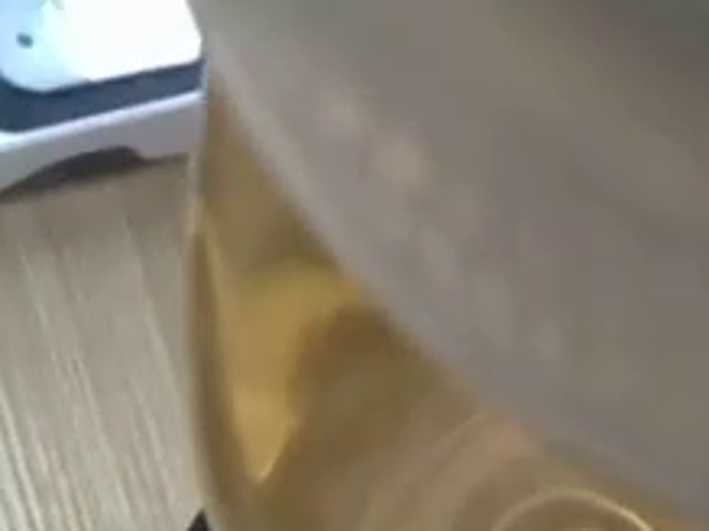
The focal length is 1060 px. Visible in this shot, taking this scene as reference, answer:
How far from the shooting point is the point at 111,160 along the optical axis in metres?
0.423

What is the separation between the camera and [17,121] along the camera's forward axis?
34.3 cm

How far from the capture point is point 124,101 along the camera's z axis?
35.9 cm

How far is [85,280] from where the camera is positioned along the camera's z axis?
0.405 metres

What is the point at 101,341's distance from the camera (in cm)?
40.1

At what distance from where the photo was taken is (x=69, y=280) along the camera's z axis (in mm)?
401

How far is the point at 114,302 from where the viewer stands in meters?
0.407

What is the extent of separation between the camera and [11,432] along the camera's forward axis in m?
0.376

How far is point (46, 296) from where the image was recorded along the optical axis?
1.298ft
